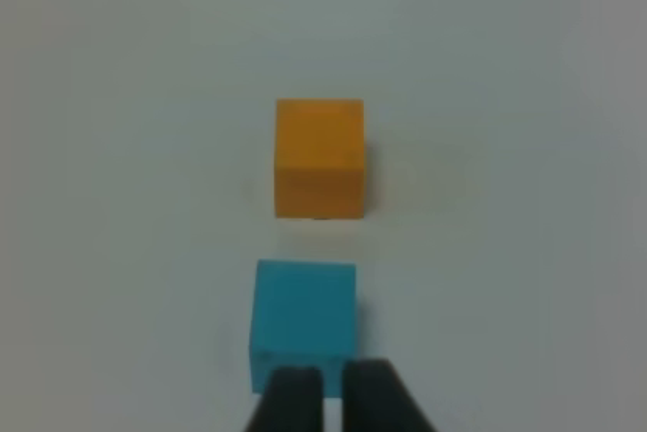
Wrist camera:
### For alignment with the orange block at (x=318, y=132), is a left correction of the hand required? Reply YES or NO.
NO

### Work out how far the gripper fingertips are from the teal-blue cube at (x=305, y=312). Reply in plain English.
The teal-blue cube at (x=305, y=312) sits 25.3 centimetres from the gripper's fingertips.

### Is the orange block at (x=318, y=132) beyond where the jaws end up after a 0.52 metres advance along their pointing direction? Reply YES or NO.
NO

